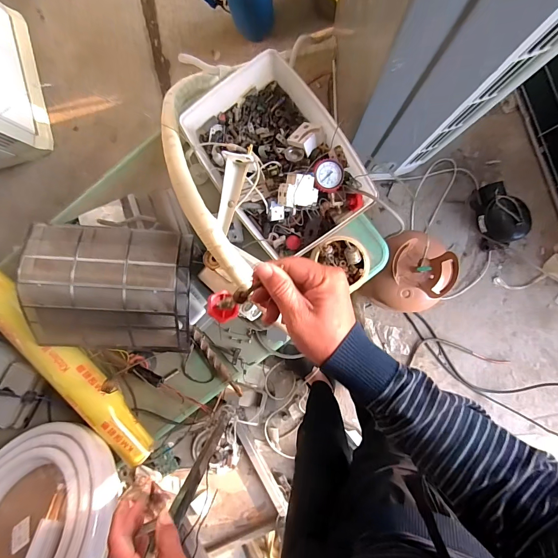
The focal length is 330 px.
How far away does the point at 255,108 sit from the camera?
0.779 meters

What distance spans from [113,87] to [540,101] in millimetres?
1549

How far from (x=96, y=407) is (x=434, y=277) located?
0.905 meters

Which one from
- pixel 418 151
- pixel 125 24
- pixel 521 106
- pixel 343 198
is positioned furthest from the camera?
pixel 125 24

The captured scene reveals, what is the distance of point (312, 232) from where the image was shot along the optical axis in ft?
2.381

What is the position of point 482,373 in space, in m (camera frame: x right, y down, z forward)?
(0.781, 0.363, 1.284)

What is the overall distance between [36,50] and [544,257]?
2.151 metres

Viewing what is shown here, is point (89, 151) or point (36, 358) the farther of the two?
point (89, 151)

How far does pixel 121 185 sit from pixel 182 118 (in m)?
0.236

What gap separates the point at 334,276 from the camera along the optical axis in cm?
32.2

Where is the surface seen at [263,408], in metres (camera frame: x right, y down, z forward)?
(-0.061, 0.501, 1.299)

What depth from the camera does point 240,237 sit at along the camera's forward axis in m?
0.767

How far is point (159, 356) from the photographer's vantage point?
82.0cm

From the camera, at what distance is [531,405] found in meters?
1.272

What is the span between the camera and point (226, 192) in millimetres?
668

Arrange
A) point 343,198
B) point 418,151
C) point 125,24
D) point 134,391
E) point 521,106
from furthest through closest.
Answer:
point 125,24 → point 521,106 → point 418,151 → point 134,391 → point 343,198

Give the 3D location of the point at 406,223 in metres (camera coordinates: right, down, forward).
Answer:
(0.484, -0.211, 1.267)

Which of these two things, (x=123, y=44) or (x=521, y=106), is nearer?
(x=521, y=106)

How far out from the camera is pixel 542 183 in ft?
3.956

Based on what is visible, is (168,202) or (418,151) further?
(418,151)

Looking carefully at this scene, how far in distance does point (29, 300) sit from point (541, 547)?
843 mm

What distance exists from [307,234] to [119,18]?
1.284 meters

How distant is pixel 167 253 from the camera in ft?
2.270
